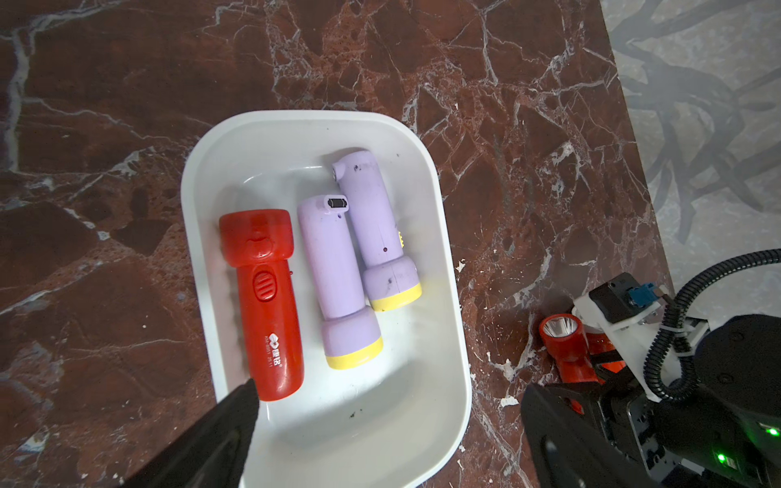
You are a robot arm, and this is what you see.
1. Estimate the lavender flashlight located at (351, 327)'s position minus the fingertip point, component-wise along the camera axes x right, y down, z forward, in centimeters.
(-2.8, 0.8, 10.5)
